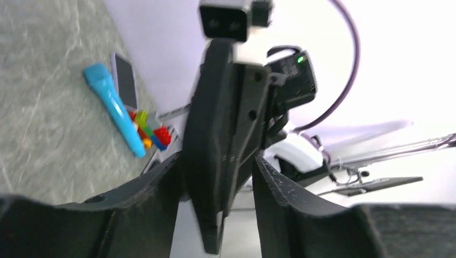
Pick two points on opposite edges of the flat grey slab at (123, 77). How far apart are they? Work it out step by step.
Real size ≈ 15.4 cm
Edges: (119, 54), (129, 109)
Size in the image = √((129 - 119)² + (109 - 54)²) = 56 px
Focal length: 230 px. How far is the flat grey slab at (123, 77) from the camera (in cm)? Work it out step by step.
Distance from the camera = focal length · real size / size in the image = 230 · 15.4 / 56 = 63.2 cm
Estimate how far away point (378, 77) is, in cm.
77.6
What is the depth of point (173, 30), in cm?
68.0
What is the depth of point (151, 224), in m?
0.089
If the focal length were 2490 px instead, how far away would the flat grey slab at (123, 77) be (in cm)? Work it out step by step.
Distance from the camera = focal length · real size / size in the image = 2490 · 15.4 / 56 = 684.8 cm
